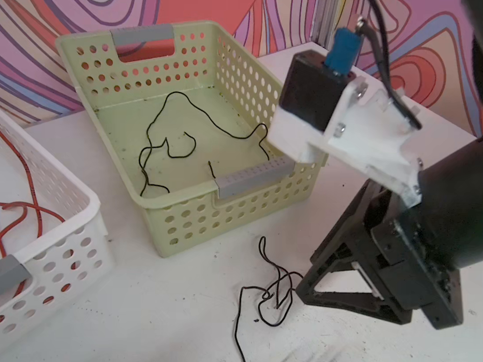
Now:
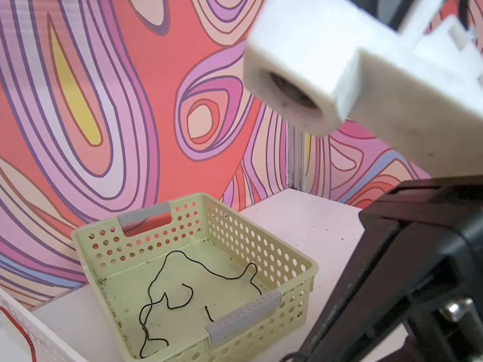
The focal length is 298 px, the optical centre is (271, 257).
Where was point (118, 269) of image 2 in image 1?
[112, 101]
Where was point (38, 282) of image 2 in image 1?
[21, 99]
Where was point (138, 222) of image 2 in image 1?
[135, 46]
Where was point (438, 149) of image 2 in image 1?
moved
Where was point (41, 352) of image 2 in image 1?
[36, 175]
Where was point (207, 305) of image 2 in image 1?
[211, 161]
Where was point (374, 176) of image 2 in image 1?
[414, 47]
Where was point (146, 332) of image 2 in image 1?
[146, 176]
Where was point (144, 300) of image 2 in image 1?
[143, 142]
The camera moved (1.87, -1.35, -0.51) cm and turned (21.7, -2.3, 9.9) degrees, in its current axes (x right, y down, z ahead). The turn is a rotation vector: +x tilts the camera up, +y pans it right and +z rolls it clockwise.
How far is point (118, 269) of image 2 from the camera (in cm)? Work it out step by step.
Same point in image 1: (112, 101)
Lens distortion: small, but non-square pixels can throw off triangulation
Estimated depth ≈ 47.5 cm
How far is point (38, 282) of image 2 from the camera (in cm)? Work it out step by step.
Same point in image 1: (21, 99)
Lens distortion: small, but non-square pixels can throw off triangulation
Estimated depth ≈ 45.1 cm
